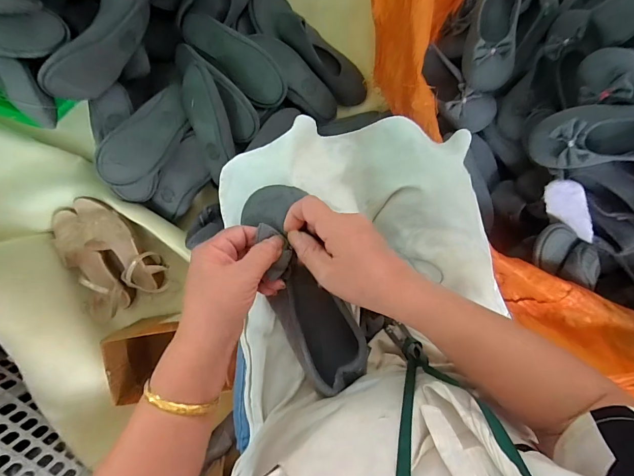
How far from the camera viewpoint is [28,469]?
689mm

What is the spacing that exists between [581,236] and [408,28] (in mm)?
528

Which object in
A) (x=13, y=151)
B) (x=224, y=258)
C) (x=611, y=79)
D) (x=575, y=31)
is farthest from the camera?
(x=13, y=151)

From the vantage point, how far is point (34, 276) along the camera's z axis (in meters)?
0.751

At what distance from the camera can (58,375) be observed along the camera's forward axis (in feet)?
2.449

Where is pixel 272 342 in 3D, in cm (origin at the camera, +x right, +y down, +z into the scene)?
(-4.8, 11.7, 40.4)

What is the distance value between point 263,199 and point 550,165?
0.513 meters

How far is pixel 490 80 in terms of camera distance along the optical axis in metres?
0.670

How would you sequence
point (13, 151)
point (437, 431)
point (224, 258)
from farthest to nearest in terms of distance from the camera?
point (13, 151) > point (224, 258) > point (437, 431)

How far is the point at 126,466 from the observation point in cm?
27.8

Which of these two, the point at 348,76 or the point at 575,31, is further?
the point at 348,76

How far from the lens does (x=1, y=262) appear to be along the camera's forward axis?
708 millimetres

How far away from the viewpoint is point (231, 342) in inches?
12.55

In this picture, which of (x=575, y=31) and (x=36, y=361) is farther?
(x=36, y=361)

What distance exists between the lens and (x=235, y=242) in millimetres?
336

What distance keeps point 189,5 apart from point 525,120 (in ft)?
2.371

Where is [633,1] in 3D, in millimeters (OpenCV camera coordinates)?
(542, -405, 545)

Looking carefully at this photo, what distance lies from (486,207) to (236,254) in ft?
1.948

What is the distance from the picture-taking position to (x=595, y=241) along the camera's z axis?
657 millimetres

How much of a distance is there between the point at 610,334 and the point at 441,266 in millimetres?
547

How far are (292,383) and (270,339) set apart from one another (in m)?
0.057

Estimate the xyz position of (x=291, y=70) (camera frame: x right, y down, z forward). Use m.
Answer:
(-0.054, -0.367, 0.763)

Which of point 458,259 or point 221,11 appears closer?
point 458,259
